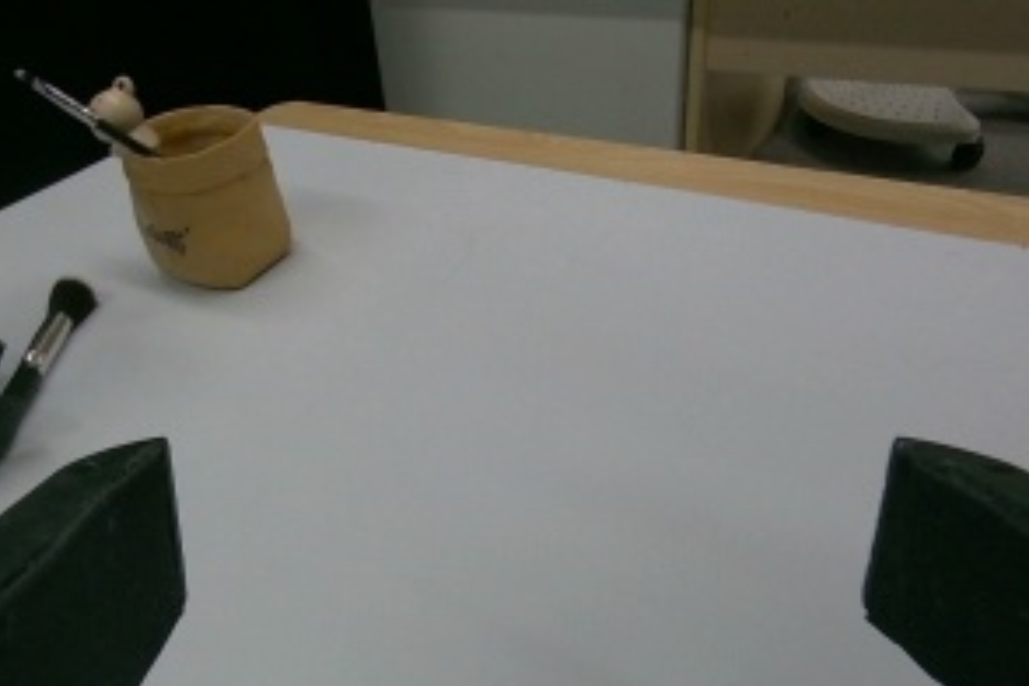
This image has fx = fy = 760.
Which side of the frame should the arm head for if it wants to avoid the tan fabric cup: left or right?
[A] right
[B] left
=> [A] right
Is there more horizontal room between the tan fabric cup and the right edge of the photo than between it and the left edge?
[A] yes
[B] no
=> [A] yes
